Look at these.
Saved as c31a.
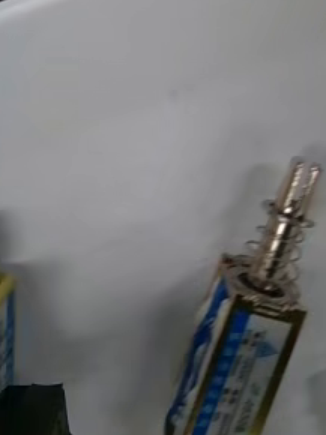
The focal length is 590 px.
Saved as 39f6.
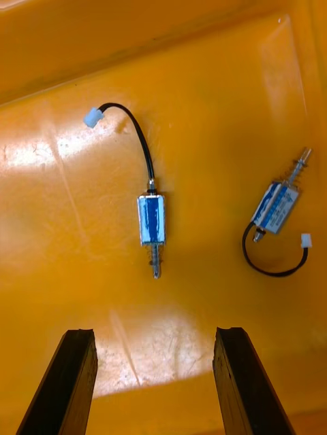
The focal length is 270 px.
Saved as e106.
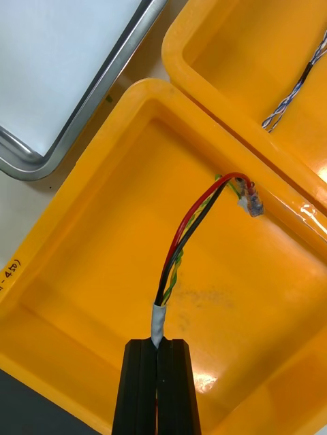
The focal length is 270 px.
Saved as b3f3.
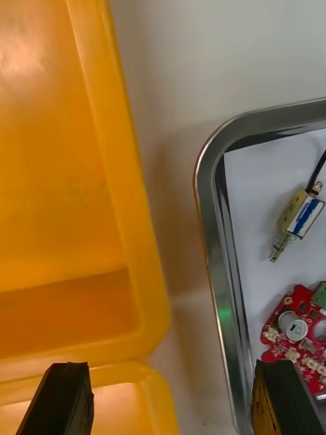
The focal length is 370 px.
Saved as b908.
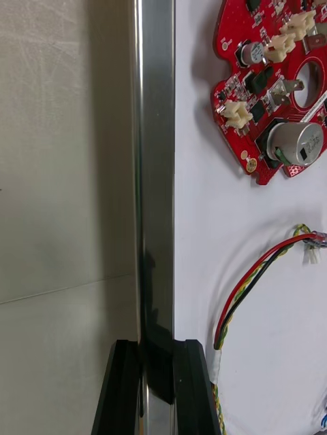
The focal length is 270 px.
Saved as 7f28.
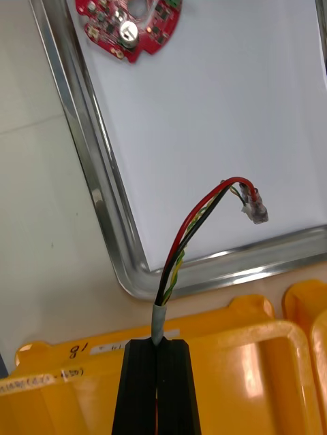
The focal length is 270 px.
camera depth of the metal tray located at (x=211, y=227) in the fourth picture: 217 mm
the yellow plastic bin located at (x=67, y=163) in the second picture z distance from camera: 165 mm
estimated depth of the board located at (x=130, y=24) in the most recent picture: 220 mm
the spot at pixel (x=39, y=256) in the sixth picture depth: 285 mm
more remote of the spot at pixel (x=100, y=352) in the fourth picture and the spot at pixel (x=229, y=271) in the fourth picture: the spot at pixel (x=229, y=271) in the fourth picture
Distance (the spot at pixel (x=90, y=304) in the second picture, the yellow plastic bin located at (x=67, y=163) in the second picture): 97 mm
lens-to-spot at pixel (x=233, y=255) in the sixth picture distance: 275 mm
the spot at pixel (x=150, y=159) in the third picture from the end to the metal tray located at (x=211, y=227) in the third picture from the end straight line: 59 mm
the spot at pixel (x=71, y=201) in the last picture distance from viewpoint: 274 mm
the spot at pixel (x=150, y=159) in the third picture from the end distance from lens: 233 mm
